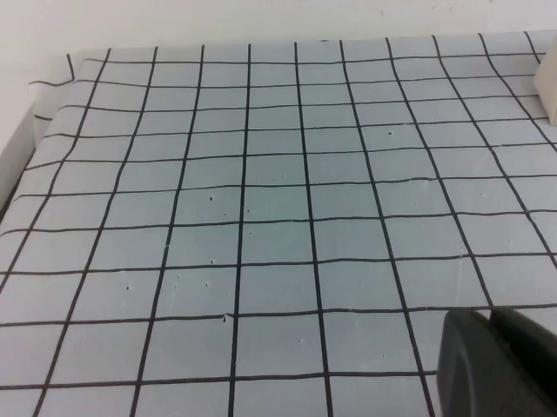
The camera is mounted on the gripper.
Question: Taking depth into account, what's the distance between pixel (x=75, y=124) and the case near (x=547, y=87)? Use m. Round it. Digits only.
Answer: 0.41

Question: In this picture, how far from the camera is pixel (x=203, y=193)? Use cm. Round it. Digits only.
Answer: 39

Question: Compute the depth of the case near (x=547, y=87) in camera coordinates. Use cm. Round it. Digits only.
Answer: 44

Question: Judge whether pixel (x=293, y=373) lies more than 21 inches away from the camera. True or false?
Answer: false

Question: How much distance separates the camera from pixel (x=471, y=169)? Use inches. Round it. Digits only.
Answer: 16

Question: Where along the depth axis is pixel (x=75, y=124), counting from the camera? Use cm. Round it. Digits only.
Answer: 47

